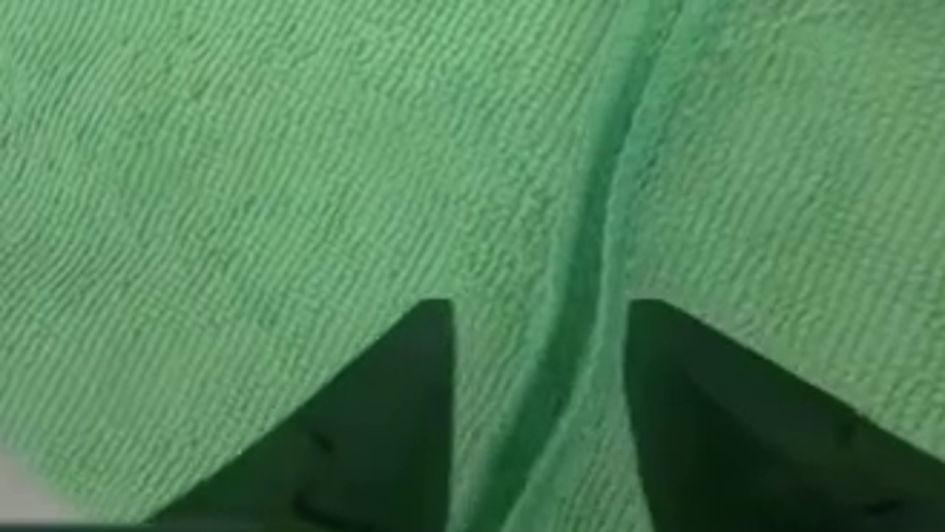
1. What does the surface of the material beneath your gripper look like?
It has a fine, ribbed texture with rows of tiny bumps and a raised fold running through it.
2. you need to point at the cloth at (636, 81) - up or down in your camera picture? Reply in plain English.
The gripper, to aim squarely at the cloth at (636, 81), must move in the image up.
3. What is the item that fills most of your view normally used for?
Wiping or drying things
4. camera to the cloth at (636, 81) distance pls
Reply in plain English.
The z-distance from the camera to the cloth at (636, 81) is 13.9 centimetres.
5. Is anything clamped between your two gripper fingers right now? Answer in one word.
No
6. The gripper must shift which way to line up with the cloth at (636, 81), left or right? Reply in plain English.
From the hand's current position, the cloth at (636, 81) is to the right.
